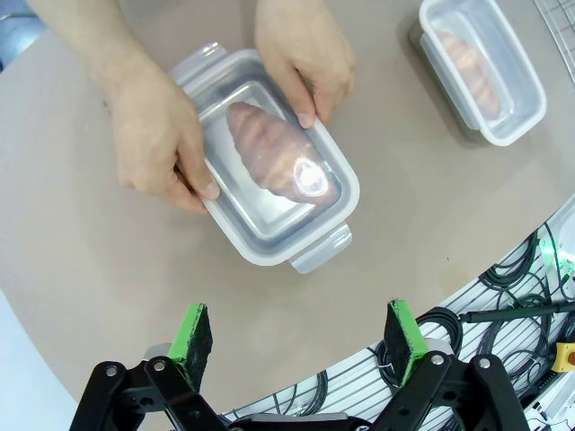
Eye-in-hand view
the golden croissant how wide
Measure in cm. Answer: 6.8 cm.
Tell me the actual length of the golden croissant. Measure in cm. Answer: 13.3 cm.
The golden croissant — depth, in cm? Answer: 31.1 cm.
